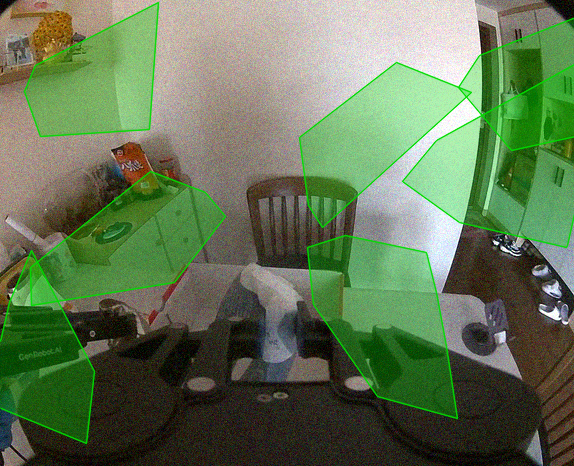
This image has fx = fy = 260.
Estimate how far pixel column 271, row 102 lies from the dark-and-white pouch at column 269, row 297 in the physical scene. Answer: 99.8 cm
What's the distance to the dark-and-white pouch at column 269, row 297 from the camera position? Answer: 12.8 cm
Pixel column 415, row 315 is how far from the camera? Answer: 45.9 cm
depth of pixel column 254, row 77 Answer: 89.0 cm
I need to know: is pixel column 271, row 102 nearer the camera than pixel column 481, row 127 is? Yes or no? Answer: yes
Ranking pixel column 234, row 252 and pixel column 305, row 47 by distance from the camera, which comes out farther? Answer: pixel column 234, row 252
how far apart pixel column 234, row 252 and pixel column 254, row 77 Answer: 84.1 cm
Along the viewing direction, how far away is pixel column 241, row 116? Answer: 98.6 cm
